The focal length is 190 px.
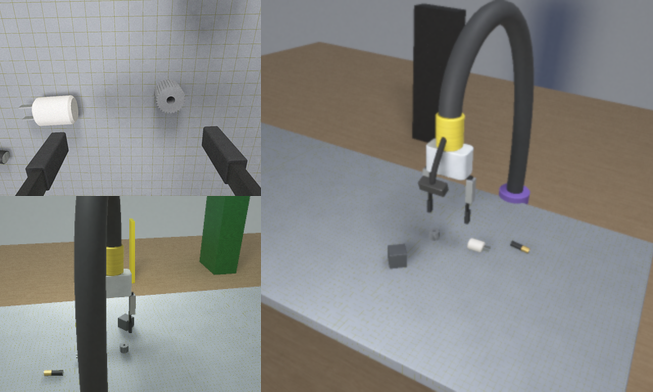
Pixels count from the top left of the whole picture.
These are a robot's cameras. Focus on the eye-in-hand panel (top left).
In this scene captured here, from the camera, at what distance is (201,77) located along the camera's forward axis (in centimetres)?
18.7

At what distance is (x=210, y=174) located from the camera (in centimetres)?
23.2

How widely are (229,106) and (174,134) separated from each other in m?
0.063

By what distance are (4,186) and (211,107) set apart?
26.6 centimetres

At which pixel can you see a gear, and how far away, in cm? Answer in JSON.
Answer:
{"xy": [167, 91], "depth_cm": 17.0}

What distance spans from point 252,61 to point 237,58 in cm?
1.5

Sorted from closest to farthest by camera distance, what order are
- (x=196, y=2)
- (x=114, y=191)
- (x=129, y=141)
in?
(x=196, y=2) → (x=129, y=141) → (x=114, y=191)

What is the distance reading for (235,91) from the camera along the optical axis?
0.192m

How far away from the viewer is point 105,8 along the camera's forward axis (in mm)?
166

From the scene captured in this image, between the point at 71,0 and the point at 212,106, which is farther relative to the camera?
the point at 212,106

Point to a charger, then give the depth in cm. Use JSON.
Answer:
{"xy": [53, 111], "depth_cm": 17.8}

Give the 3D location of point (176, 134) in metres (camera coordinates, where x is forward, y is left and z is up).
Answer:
(0.212, -0.049, -0.040)

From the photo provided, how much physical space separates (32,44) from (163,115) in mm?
144

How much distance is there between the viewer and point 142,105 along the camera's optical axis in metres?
0.200

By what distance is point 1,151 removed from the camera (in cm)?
21.8

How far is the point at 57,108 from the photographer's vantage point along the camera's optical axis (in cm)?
17.7

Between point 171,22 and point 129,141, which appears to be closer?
point 171,22

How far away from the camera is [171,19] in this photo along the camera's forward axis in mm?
168

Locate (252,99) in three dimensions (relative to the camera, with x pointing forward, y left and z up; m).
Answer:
(0.195, -0.122, -0.002)
